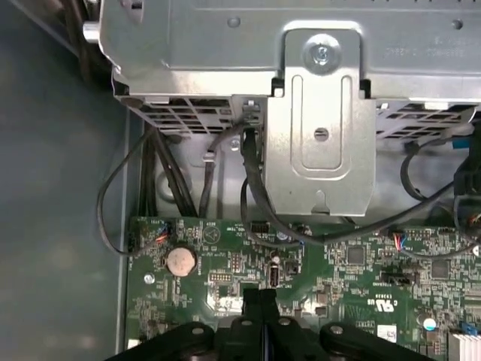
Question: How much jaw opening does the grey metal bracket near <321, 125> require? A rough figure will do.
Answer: 5 cm.

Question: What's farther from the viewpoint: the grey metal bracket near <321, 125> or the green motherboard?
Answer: The green motherboard.

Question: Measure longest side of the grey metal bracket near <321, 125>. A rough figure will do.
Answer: 8 cm.

